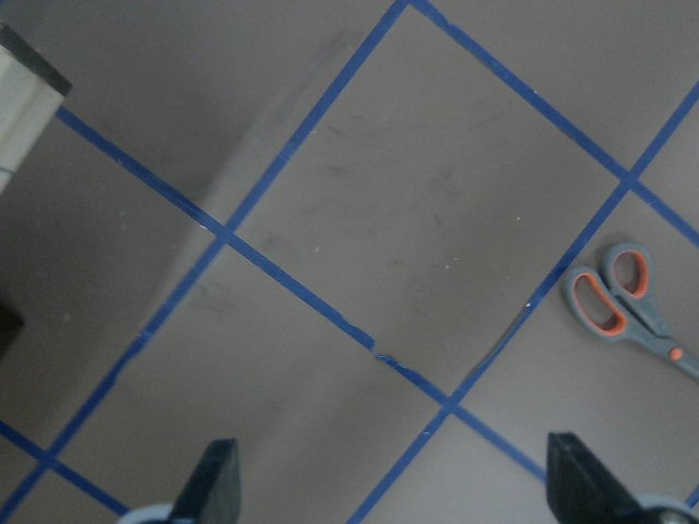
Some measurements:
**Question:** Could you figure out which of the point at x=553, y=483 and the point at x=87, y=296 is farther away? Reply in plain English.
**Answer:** Depth comparison of the point at x=553, y=483 and the point at x=87, y=296: the farther is the point at x=87, y=296.

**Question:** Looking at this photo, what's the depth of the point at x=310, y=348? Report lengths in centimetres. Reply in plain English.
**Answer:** Along the camera's viewing axis, the point at x=310, y=348 is 42 centimeters out.

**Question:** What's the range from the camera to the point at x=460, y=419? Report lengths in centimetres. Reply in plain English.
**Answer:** The point at x=460, y=419 is at a depth of 44 centimeters.

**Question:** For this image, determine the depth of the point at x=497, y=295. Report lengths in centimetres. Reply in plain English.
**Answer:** The estimated depth of the point at x=497, y=295 from the camera is 43 centimeters.

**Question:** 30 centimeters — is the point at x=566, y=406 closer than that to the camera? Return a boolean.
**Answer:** False

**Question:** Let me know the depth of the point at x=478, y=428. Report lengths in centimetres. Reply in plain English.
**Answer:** Relative to the camera, the point at x=478, y=428 sits at a depth of 44 centimeters.

